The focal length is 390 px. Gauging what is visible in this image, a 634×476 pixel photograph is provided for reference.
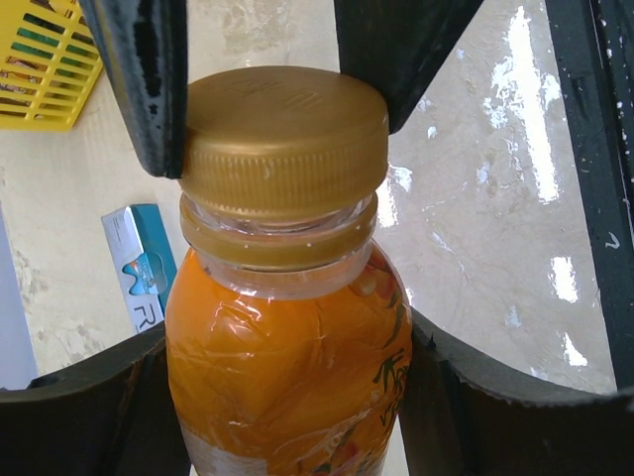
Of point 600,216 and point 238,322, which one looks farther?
point 600,216

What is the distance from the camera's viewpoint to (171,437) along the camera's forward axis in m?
0.099

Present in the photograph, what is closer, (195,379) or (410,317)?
(195,379)

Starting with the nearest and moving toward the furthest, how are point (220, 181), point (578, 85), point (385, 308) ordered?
point (220, 181), point (385, 308), point (578, 85)

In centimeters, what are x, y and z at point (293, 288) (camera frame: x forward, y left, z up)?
(7.2, 0.5, -0.9)

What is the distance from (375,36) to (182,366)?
74 millimetres

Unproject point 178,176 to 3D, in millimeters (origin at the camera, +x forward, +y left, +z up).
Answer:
(61, 23, 10)

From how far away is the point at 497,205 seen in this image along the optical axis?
341 mm

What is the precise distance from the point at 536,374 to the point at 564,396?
13.14 inches

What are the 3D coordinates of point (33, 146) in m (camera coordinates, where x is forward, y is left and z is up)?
(0.513, 0.390, 0.127)

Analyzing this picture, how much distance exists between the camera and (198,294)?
3.02 inches

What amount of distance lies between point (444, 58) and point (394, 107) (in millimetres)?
12

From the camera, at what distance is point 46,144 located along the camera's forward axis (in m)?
0.506

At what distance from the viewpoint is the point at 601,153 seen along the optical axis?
313mm

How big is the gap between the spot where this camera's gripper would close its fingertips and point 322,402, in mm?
68

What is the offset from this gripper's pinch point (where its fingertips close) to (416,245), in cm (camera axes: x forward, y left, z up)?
(21.8, -9.7, 2.0)

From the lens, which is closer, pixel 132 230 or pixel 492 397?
pixel 492 397

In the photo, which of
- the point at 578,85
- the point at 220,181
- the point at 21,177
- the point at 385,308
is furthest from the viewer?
the point at 21,177

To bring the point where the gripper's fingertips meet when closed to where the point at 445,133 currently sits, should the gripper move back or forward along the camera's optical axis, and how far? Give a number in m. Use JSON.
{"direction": "forward", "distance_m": 0.201}

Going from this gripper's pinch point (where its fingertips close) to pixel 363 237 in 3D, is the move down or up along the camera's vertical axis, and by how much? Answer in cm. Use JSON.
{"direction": "up", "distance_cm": 2.5}

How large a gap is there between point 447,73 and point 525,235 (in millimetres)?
160

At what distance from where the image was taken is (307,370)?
75 millimetres

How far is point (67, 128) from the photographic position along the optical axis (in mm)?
472

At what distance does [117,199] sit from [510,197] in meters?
0.443

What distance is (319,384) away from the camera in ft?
0.258

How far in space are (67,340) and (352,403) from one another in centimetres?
57.6

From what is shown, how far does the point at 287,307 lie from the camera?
2.85 inches
